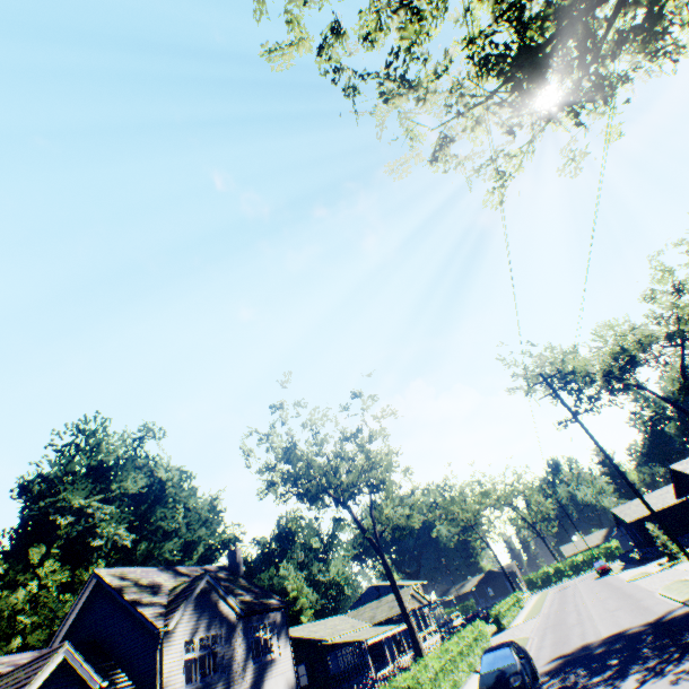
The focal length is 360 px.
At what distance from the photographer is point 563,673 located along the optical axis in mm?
15480

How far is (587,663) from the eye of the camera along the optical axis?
50.8ft

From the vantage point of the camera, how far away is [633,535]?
176 ft

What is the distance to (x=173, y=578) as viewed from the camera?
2357 centimetres

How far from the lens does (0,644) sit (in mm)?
28270

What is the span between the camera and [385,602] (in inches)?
1766

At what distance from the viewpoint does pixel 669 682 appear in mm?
10705

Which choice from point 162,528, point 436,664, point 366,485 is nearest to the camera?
point 436,664

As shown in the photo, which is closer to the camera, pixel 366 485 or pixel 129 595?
pixel 129 595

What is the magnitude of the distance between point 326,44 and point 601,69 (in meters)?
8.82

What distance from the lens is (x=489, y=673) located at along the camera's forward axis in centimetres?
1458

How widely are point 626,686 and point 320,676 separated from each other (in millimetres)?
31035

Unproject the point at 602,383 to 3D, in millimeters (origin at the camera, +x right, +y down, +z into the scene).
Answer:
(21727, 3313, 30807)

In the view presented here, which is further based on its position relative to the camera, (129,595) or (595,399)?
(595,399)

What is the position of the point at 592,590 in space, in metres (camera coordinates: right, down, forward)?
(26.92, 26.77, 39.71)

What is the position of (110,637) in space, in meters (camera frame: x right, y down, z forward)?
(-12.54, 15.66, 19.11)

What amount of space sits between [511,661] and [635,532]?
51.4m

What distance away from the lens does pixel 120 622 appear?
19226 millimetres

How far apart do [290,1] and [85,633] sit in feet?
99.6

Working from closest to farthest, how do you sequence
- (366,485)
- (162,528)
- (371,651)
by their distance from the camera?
(366,485) → (371,651) → (162,528)

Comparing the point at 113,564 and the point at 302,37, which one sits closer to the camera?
the point at 302,37

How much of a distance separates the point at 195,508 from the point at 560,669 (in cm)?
5492

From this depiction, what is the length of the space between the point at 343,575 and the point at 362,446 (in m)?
53.3
